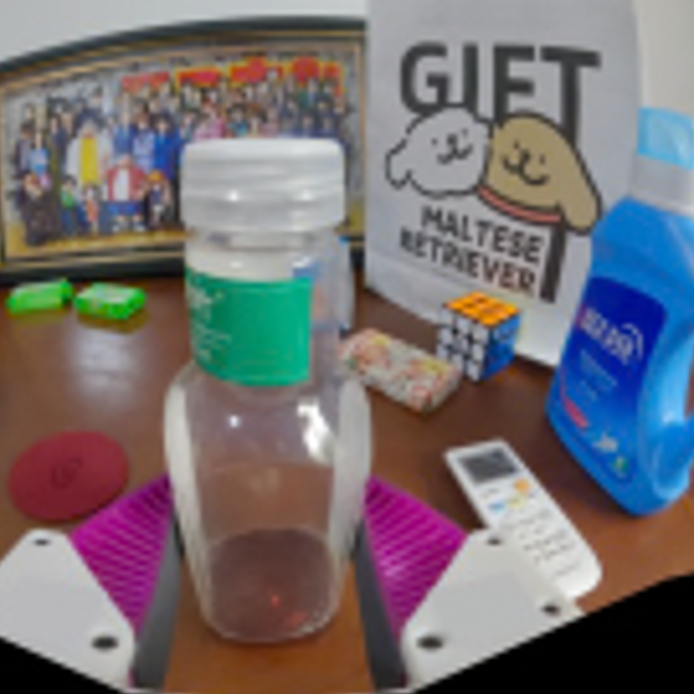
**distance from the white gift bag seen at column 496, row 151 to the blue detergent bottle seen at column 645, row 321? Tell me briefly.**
About 21.2cm apart.

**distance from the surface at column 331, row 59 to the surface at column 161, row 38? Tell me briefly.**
About 23.0cm apart.

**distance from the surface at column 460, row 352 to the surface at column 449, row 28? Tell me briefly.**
About 29.8cm apart.

